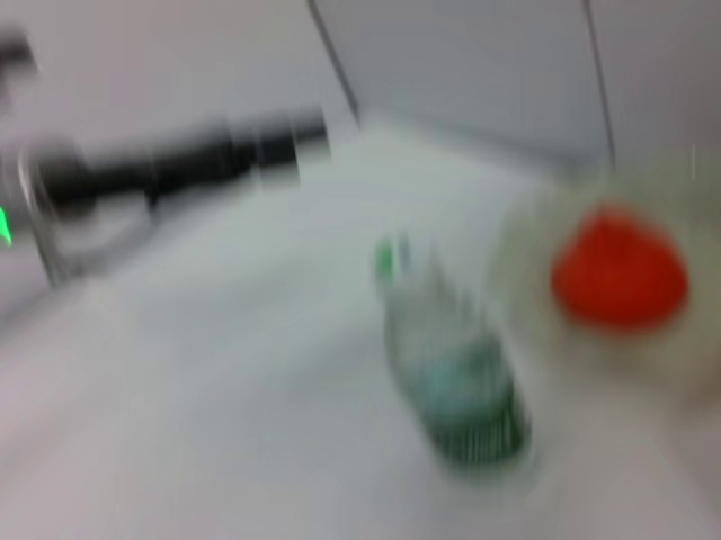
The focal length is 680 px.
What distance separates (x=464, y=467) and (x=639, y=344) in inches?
5.97

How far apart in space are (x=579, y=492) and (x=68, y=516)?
14.38 inches

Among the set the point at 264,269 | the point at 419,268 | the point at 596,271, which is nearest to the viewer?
the point at 419,268

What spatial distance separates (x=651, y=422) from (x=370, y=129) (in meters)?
0.55

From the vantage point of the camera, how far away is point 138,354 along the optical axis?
636 mm

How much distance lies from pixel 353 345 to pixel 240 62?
422mm

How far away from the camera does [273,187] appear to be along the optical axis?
81.2cm

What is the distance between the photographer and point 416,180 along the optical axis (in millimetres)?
710

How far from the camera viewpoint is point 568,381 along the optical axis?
436 millimetres

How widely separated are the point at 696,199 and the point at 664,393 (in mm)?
169

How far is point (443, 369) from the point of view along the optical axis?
32.4 centimetres

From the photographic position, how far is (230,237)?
75.0 cm

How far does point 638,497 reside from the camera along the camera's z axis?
0.36 meters

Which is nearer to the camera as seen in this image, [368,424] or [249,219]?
[368,424]

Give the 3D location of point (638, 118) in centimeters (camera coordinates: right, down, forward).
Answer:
(21.0, -11.9, 53.6)

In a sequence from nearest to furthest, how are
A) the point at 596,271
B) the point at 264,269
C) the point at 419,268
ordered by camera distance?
the point at 419,268 < the point at 596,271 < the point at 264,269

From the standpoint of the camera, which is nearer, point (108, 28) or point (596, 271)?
point (596, 271)

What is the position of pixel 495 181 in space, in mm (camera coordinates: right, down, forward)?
(122, -86, 656)

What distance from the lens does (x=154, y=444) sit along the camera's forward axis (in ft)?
1.75

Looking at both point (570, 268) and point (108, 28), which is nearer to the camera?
point (570, 268)

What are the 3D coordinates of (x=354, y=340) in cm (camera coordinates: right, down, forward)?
(-1.1, 5.5, 54.5)

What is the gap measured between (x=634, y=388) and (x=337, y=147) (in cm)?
51.7

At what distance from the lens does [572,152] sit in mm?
621
